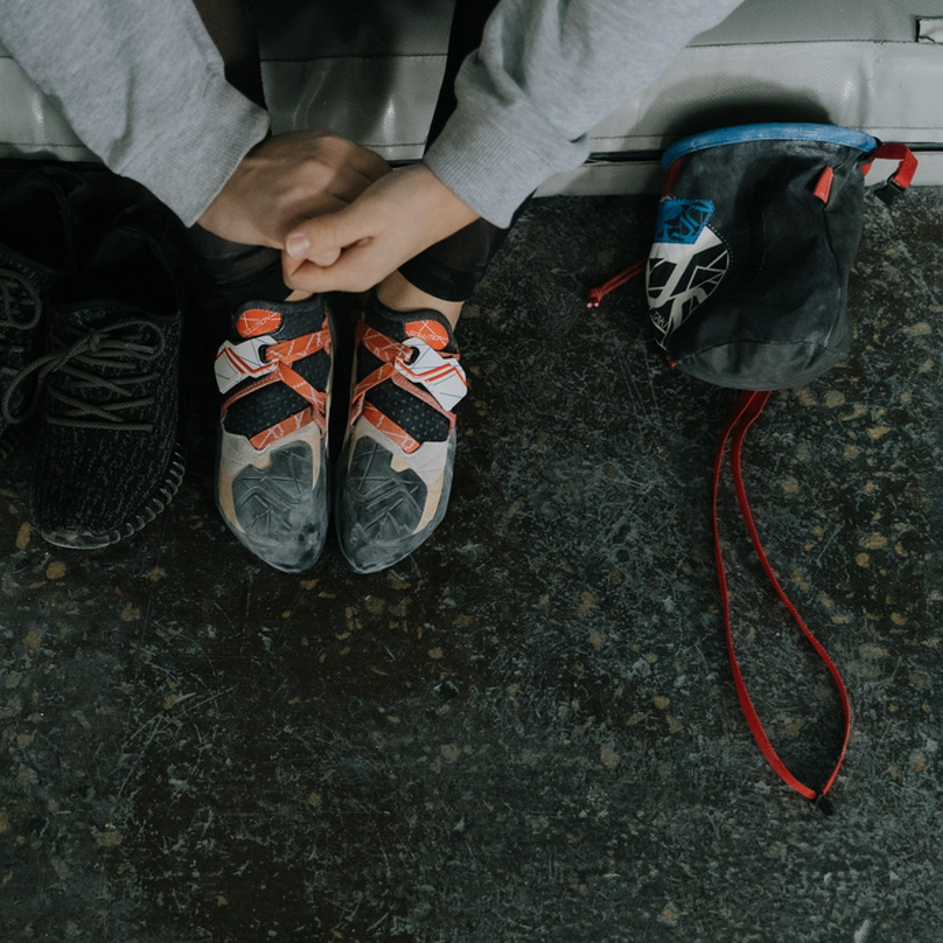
Prompt: If I'm looking through this camera, how far away is the black sneaker near (111,391) (centimeters)?
Response: 101.9 centimeters

Prompt: Is the orange and white climbing shoe near (398,435) more distant from the camera than 200 centimeters? Reply YES or NO.
Response: NO

Prompt: In this picture, how far from the camera is point (563,234) (centimeters)?
Response: 115.5 centimeters

Prompt: Guess how far point (734,41) is from the lens. Report lengths in centimeters.
Response: 105.4 centimeters

Prompt: From where this photo was taken, how far away is the red drawstring loop near (734,436) (centimeters)?
Response: 109.9 centimeters

Prompt: Need depth of point (138,241) from the camera. Report lengths in centimeters.
Response: 103.4 centimeters

